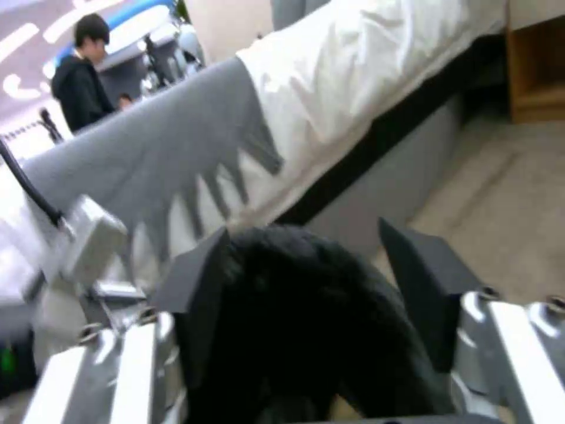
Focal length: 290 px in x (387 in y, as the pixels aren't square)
Give the depth of the point at [537, 28] relative to the camera.

About 44.2 inches from the camera.

dist the point at [73, 158] to the point at [385, 26]?

Around 30.8 inches.

Of the point at [73, 158] and the point at [547, 241], which has the smaller depth?

The point at [73, 158] is closer to the camera.

What's the distance from my viewpoint to the point at [159, 111]?

Roughly 21.9 inches.

Estimate how far from the lens the point at [52, 185] is.

19.8 inches, roughly.

Depth reading at the point at [469, 209]?

34.3 inches or so.

the depth at the point at [385, 26]?

Close to 31.3 inches.

Length of the straight line joining the point at [159, 111] and the point at [547, 241]?

Around 35.0 inches.

